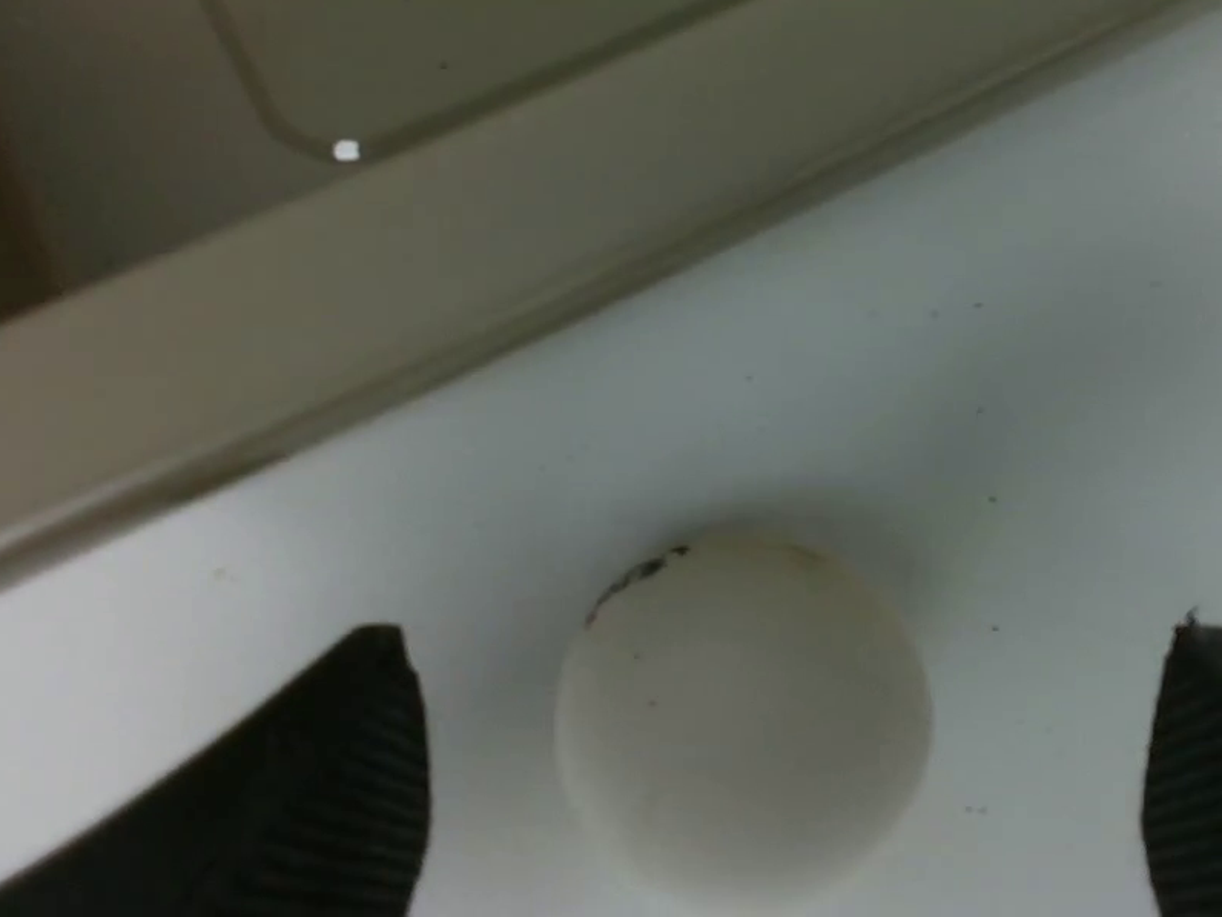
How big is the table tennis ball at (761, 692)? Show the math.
Real size: about 4.2 cm
Edges: (623, 865), (855, 577)
Apparent size = sqrt((855 - 623)^2 + (865 - 577)^2) = 370 px
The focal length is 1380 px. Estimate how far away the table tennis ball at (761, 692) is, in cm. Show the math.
Depth = focal length * real size / apparent size = 1380 * 4.2 / 370 = 15.7 cm
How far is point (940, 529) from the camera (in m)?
0.175
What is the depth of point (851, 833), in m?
0.153
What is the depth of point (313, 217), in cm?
8.7
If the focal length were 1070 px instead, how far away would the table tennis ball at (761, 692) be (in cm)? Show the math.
Depth = focal length * real size / apparent size = 1070 * 4.2 / 370 = 12.1 cm
